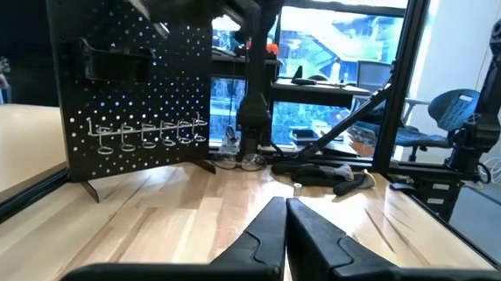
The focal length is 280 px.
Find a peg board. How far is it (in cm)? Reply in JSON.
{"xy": [170, 100], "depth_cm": 57.8}
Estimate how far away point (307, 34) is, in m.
3.164
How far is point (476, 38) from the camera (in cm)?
271.6
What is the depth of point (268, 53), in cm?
100.6
